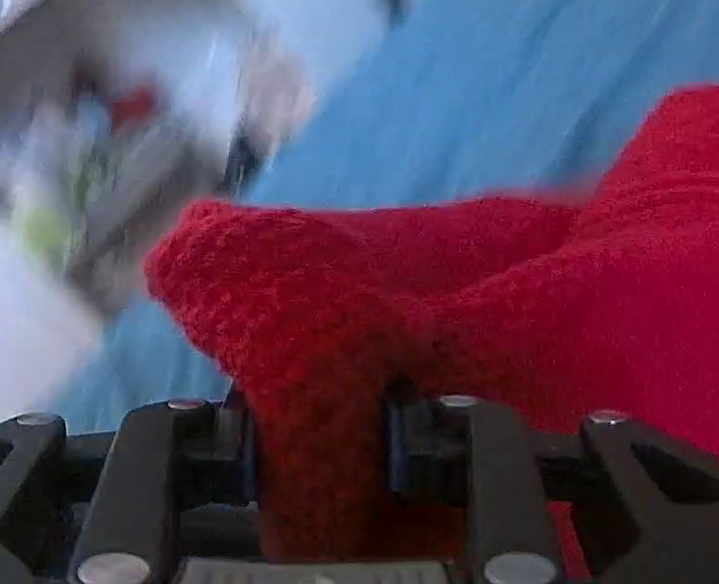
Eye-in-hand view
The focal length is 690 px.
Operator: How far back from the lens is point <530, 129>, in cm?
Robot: It's about 45 centimetres away.
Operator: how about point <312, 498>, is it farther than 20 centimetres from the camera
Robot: no
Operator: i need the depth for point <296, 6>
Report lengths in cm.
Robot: 88 centimetres.
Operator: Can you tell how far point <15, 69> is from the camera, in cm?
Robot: About 99 centimetres from the camera.
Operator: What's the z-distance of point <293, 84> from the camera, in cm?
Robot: Maybe 88 centimetres.
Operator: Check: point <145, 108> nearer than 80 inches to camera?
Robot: yes
